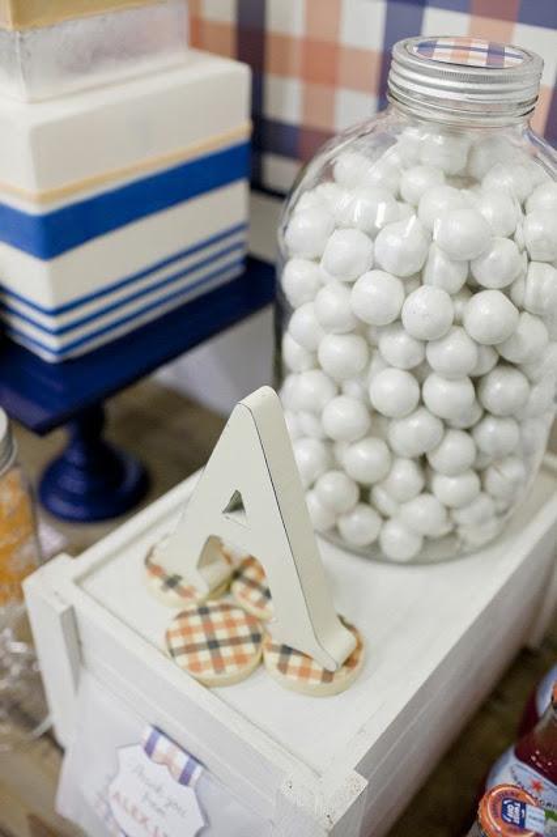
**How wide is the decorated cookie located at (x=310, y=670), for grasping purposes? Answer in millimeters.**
54

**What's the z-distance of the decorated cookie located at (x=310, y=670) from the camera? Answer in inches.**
29.3

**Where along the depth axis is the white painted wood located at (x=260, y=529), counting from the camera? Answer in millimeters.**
714

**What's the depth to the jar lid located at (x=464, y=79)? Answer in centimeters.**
68.6

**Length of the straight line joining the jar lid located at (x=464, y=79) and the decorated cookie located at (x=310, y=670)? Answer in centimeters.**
34.0

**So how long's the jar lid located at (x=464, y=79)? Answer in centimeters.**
8.1

